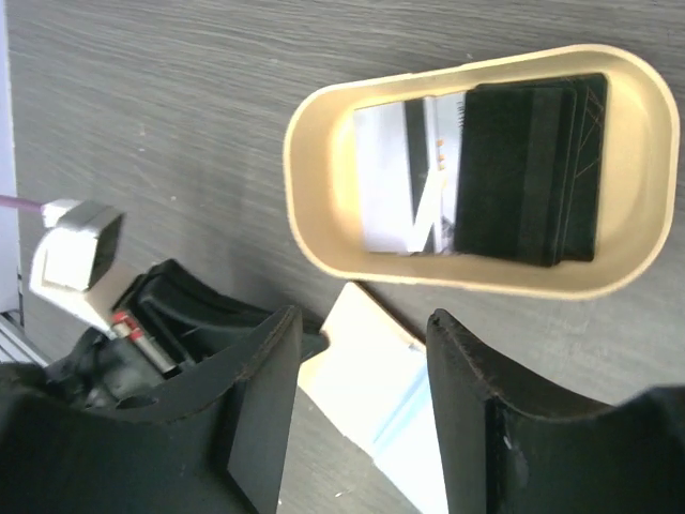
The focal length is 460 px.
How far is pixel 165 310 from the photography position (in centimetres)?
28.8

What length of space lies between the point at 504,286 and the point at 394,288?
89 mm

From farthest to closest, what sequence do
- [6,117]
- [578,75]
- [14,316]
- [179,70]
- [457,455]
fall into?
[14,316]
[6,117]
[179,70]
[578,75]
[457,455]

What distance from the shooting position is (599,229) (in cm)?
21.5

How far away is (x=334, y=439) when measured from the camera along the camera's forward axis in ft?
1.137

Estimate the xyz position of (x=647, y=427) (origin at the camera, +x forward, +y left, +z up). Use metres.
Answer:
(0.036, -0.025, -0.014)

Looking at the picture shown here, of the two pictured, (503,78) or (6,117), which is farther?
(6,117)

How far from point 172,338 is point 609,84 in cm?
27.6

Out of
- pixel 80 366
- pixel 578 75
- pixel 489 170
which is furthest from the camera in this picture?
pixel 80 366

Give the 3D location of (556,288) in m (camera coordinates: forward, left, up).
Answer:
(0.205, -0.097, -0.014)

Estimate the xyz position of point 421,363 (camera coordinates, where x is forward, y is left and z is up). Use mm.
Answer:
(287, -50, -67)

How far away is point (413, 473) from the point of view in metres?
0.306

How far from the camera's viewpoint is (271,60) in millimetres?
314

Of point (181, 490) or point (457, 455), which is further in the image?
point (457, 455)

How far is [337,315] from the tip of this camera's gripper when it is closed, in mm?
169

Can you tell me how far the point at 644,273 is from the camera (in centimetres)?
21.1

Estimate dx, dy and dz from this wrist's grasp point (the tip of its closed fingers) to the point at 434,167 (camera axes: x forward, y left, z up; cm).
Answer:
(10.3, -4.4, 6.9)

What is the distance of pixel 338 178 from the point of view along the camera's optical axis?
11.41 inches

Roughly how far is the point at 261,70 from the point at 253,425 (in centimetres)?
28.2

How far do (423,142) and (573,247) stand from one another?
9.6 cm

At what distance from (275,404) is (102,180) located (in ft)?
1.394

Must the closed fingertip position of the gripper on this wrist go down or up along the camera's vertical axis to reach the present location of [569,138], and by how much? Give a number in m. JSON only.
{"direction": "up", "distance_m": 0.075}

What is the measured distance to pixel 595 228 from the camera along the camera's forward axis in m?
0.214

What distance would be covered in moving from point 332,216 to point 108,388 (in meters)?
0.183

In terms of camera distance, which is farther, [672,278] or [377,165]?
[377,165]

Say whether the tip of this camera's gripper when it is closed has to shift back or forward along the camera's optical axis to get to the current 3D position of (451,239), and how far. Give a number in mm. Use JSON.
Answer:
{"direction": "forward", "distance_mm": 105}

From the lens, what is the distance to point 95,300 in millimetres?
279
